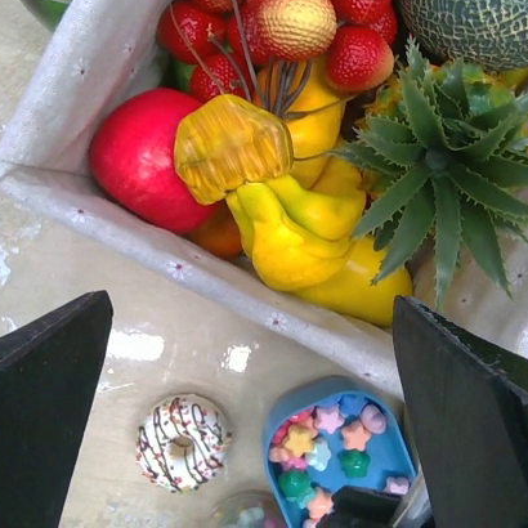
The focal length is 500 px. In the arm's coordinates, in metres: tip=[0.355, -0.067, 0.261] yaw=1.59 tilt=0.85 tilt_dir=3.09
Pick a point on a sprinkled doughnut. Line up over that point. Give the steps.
Sprinkled doughnut: pixel (184, 437)
Spot straight below the gripper: (241, 276)
Gap right in the picture ≈ -0.038 m
Gap up in the picture ≈ -0.134 m
Picture right, in the arm's axes = (cos(yaw), sin(yaw)) = (cos(1.59), sin(1.59)) = (-0.019, 1.000)
Picture up, in the arm's axes = (-sin(yaw), cos(yaw)) = (-1.000, -0.019)
Move = gap right × picture right + gap up × picture up = -0.038 × (-0.019, 1.000) + (-0.134) × (-1.000, -0.019) = (0.135, -0.035) m
Goal = tip + move = (0.355, -0.067) + (0.135, -0.035) = (0.490, -0.102) m
Length of the move = √(0.135² + (-0.035)²) = 0.139 m
Lined up before moving (within 0.02 m)? 0.139 ≥ 0.02, so no
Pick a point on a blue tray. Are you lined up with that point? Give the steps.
Blue tray: pixel (388, 451)
Spot straight below the gripper: (241, 276)
Gap right in the picture ≈ 0.121 m
Gap up in the picture ≈ -0.156 m
Picture right, in the arm's axes = (cos(yaw), sin(yaw)) = (cos(1.59), sin(1.59)) = (-0.019, 1.000)
Picture up, in the arm's axes = (-sin(yaw), cos(yaw)) = (-1.000, -0.019)
Move = gap right × picture right + gap up × picture up = 0.121 × (-0.019, 1.000) + (-0.156) × (-1.000, -0.019) = (0.154, 0.124) m
Goal = tip + move = (0.355, -0.067) + (0.154, 0.124) = (0.509, 0.057) m
Length of the move = √(0.154² + 0.124²) = 0.198 m
Lined up (within 0.02 m)? 0.198 ≥ 0.02, so no
